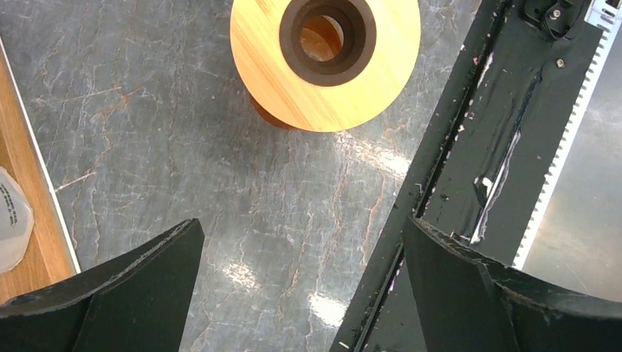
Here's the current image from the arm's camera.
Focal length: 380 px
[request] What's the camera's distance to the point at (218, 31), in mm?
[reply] 390 mm.
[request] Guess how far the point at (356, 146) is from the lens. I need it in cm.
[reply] 39.9 cm.
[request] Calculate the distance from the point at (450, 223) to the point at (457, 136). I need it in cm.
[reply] 9.5 cm.
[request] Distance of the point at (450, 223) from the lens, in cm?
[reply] 40.4 cm.
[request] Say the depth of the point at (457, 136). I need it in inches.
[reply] 16.2 in.
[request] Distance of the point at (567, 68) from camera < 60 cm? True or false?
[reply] True.
